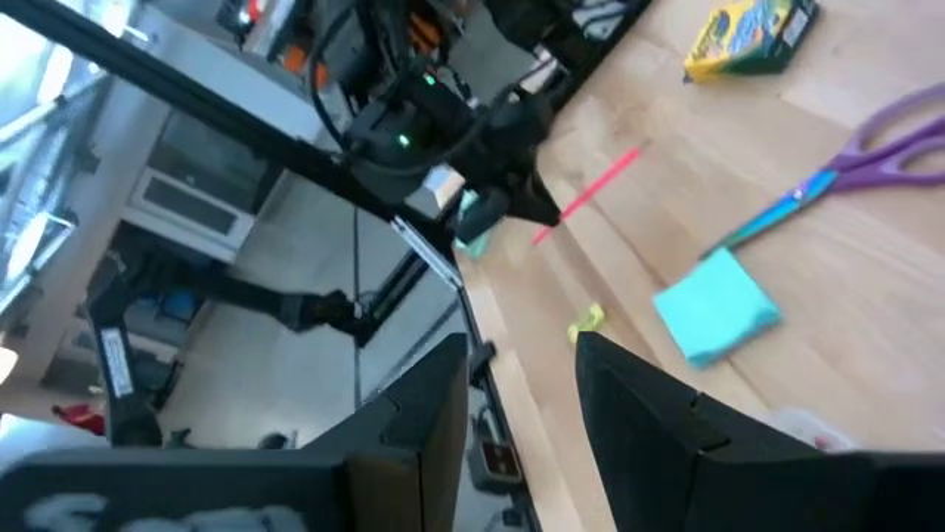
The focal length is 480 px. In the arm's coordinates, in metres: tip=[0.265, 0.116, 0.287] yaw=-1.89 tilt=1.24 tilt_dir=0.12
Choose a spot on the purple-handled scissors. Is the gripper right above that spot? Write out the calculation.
Purple-handled scissors: at (861, 169)
Where the gripper would land: (931, 520)
Gap right in the picture ~ 0.069 m (measured in the arm's xy plane; from this camera angle, the point appears left of the landing spot)
Gap up in the picture ~ 0.221 m
Picture right, in the arm's axes = (cos(yaw), sin(yaw)) = (cos(-1.89), sin(-1.89)) = (-0.314, -0.949)
Picture up, in the arm's axes = (-sin(yaw), cos(yaw)) = (0.949, -0.314)
Move = gap right * picture right + gap up * picture up = 0.069 * (-0.314, -0.949) + 0.221 * (0.949, -0.314) = (0.188, -0.135) m
Goal = tip + move = (0.265, 0.116) + (0.188, -0.135) = (0.453, -0.019) m
Distance to move = sqrt(0.188**2 + (-0.135)**2) = 0.231 m
Lined up (within 0.02 m)? 0.231 >= 0.02, so no
